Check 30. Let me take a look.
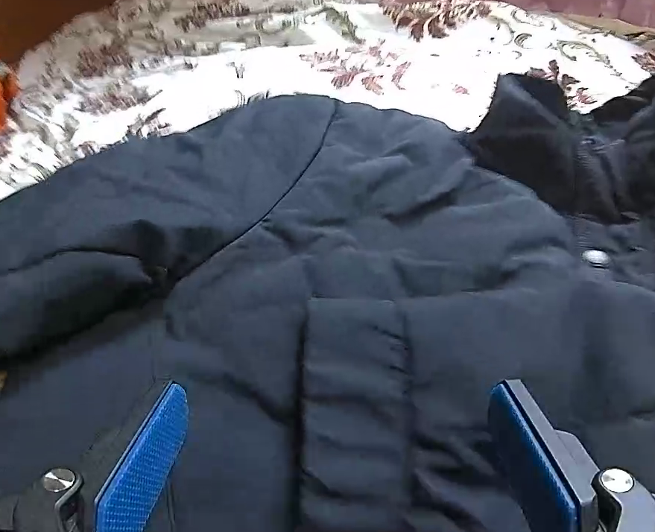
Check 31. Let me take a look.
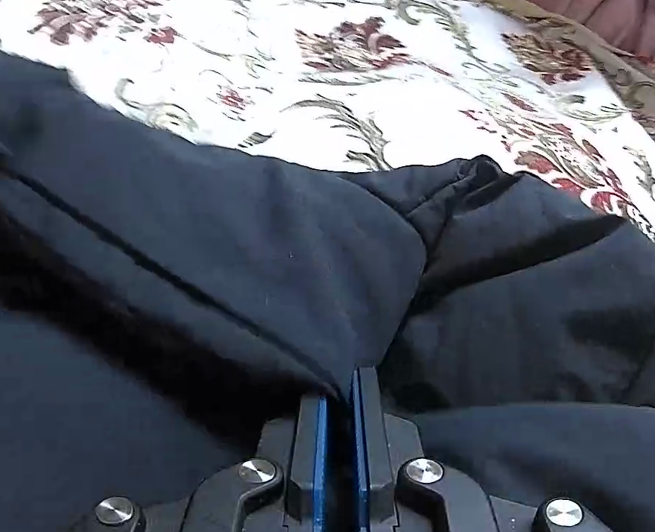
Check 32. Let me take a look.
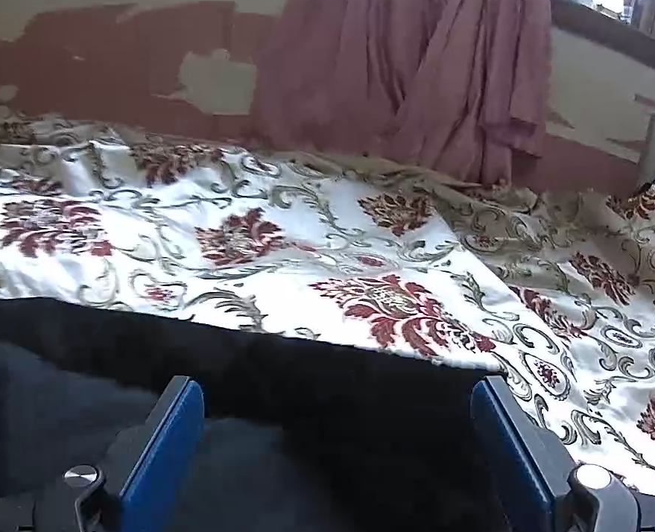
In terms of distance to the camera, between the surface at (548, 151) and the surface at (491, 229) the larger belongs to the surface at (548, 151).
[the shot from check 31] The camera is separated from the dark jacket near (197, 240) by 128 millimetres.
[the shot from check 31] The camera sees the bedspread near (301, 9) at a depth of 551 millimetres.
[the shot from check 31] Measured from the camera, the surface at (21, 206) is 126 millimetres away.
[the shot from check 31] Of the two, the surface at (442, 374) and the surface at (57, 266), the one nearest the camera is the surface at (57, 266).
